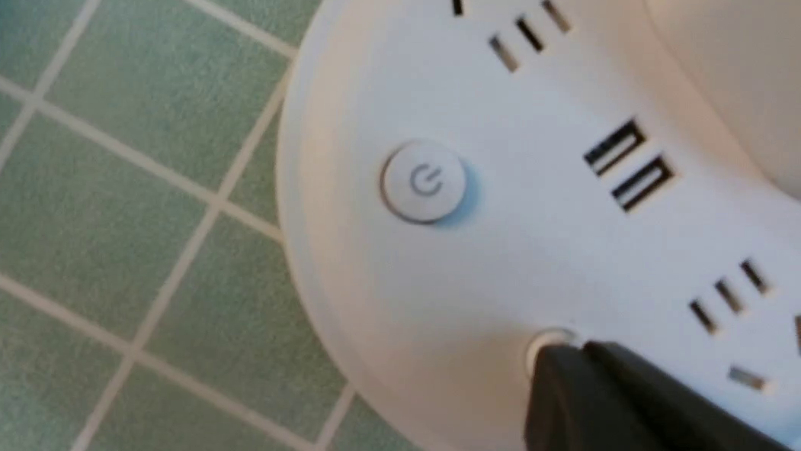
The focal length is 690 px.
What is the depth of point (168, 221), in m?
0.151
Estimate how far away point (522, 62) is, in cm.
12.1
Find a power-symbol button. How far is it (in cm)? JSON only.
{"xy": [426, 181], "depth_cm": 12.0}
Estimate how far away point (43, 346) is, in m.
0.150
